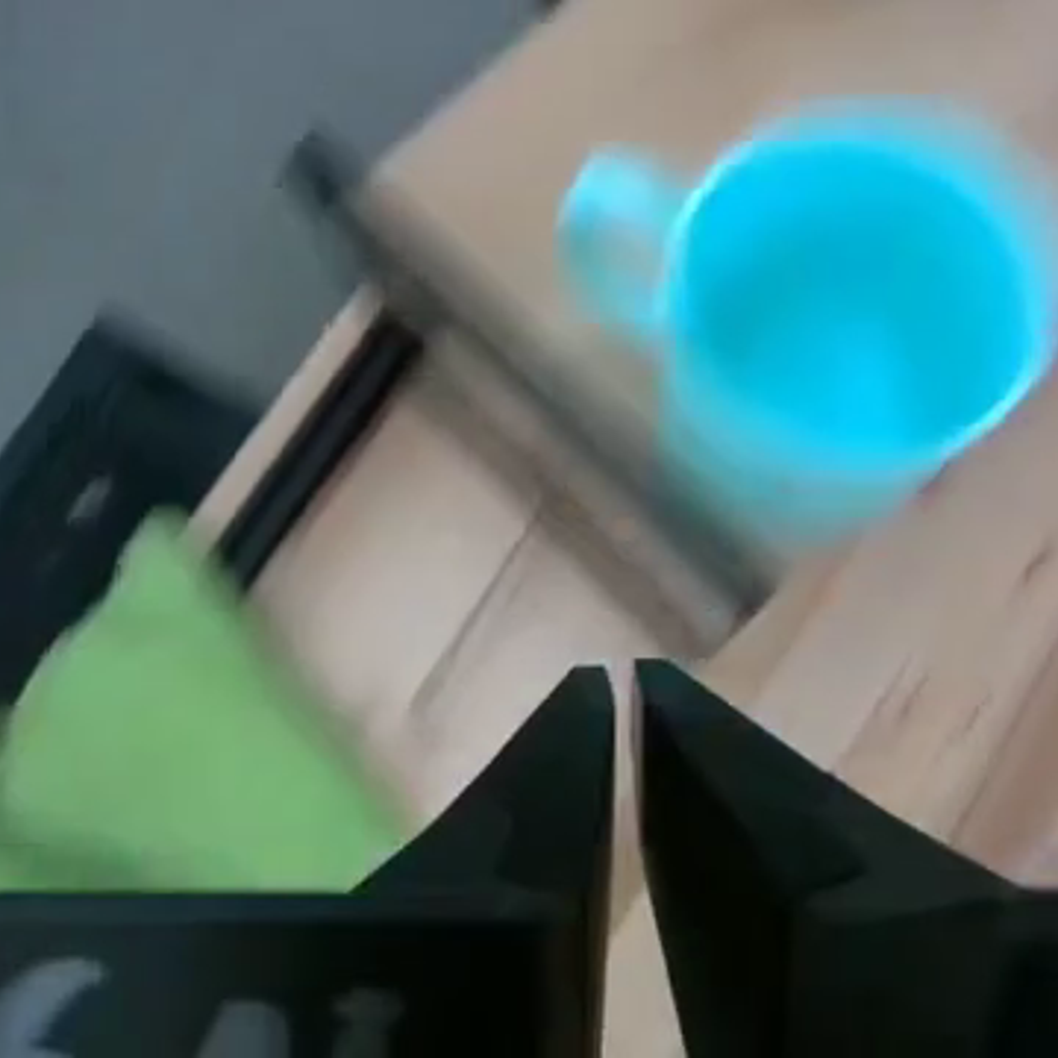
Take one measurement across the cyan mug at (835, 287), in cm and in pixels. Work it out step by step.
True span ≈ 9.0 cm
Edge pixels: (751, 132), (935, 471)
Apparent span = √((935 − 751)² + (471 − 132)²) = 386 px
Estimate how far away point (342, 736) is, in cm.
43.2
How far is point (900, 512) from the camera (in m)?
0.438
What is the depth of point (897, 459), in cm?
20.8
